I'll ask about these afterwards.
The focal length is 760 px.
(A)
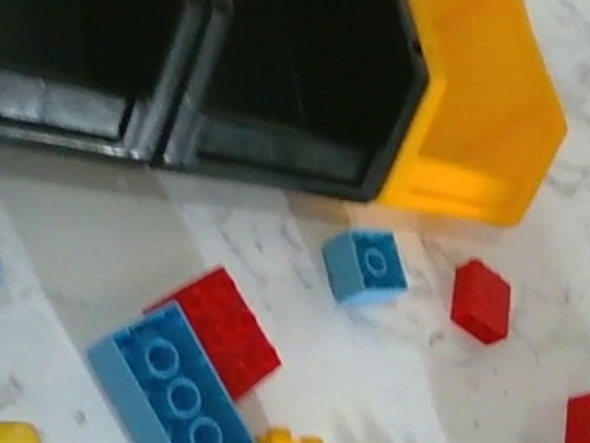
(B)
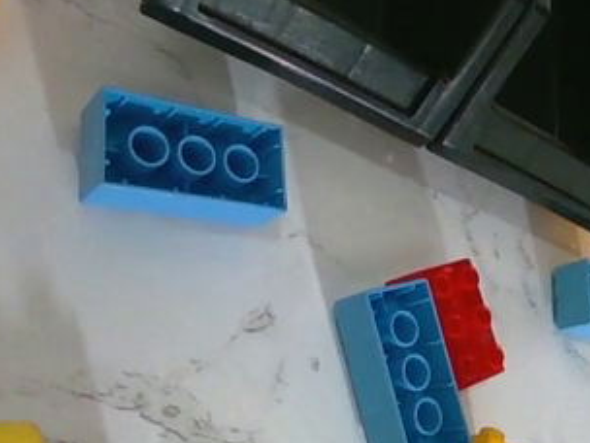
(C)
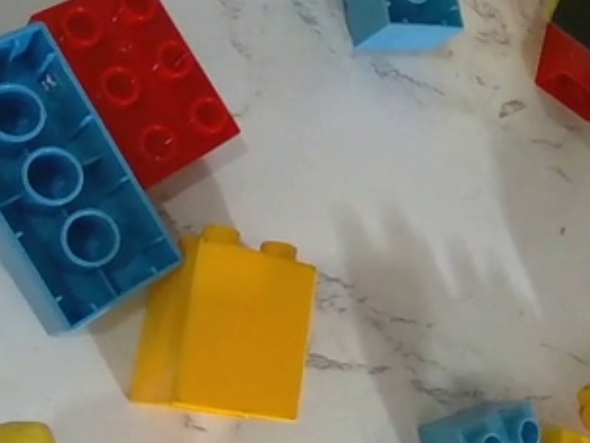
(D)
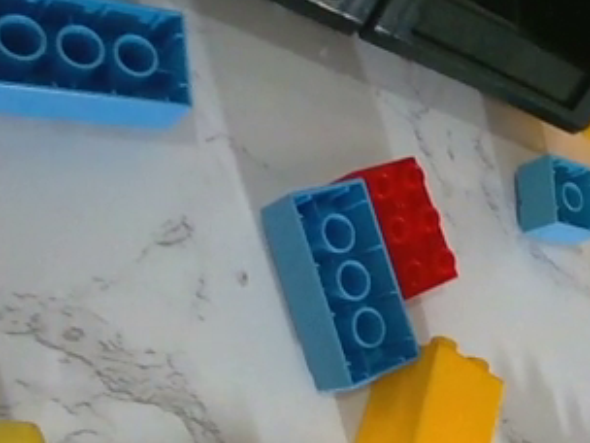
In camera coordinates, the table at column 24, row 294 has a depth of 21.3 cm.
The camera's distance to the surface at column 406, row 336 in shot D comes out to 25.1 cm.
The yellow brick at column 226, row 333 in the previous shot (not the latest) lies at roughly 17.5 cm from the camera.
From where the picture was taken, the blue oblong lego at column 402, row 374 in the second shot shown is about 26.4 cm away.
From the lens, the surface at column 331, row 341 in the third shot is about 22.4 cm away.
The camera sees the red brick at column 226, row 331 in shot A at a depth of 29.4 cm.
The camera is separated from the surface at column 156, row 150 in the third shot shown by 18.7 cm.
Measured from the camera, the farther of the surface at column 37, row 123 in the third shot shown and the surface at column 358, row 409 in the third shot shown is the surface at column 358, row 409 in the third shot shown.
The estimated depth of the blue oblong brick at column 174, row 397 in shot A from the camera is 28.0 cm.
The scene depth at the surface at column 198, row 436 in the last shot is 22.8 cm.
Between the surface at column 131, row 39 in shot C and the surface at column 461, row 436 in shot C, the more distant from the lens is the surface at column 461, row 436 in shot C.
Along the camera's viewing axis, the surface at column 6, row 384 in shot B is 21.4 cm out.
